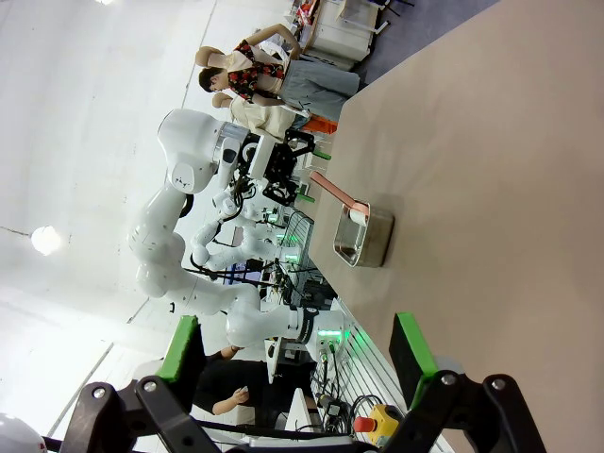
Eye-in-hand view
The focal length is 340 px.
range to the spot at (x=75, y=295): 399.2 cm
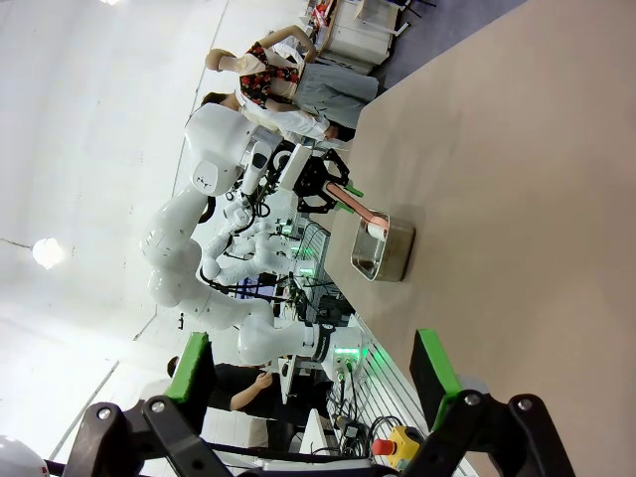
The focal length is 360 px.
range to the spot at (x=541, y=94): 34.7 cm
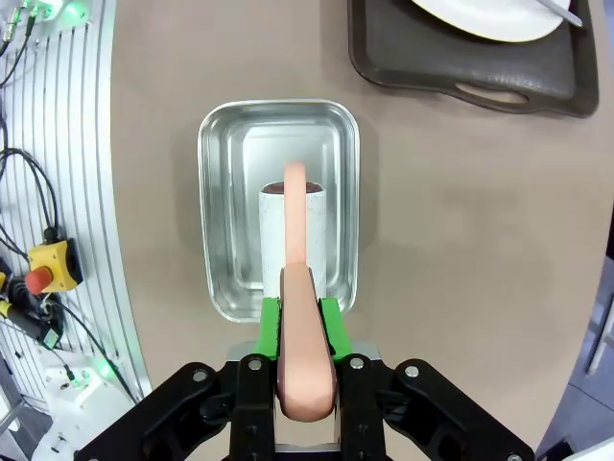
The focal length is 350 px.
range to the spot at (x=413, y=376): 9.7 cm
